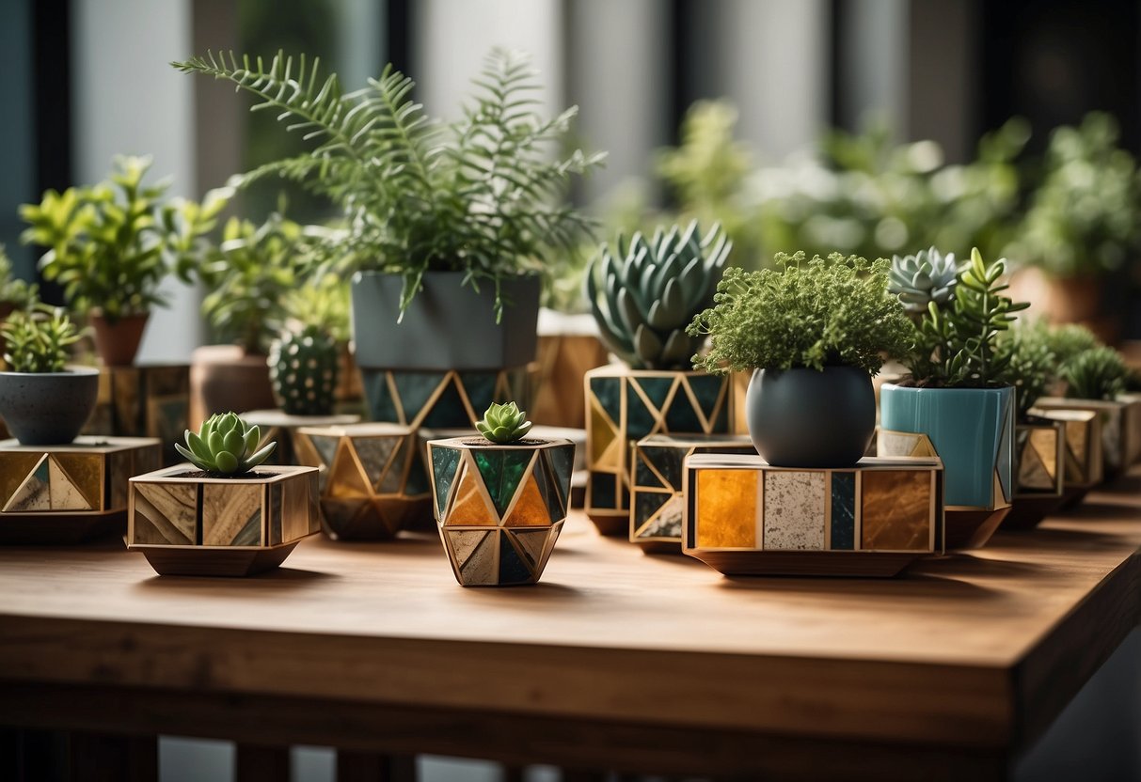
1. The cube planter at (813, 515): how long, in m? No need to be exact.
0.2
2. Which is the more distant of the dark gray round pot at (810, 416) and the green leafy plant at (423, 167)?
green leafy plant
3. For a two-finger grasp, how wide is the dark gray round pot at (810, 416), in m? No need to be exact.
0.1
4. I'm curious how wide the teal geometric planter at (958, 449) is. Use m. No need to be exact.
0.1
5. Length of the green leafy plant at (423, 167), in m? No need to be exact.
0.4
